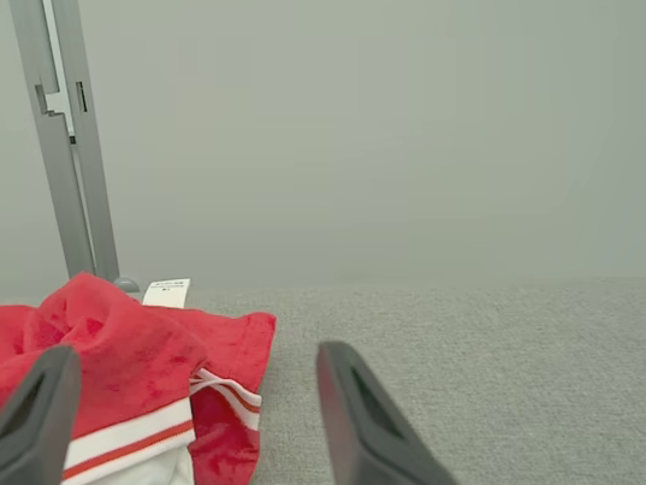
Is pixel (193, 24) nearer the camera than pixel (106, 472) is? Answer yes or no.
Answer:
No
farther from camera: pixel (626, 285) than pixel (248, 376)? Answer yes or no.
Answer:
Yes
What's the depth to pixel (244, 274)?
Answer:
It's 0.821 m away.
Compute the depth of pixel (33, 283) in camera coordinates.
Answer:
It's 0.772 m away.
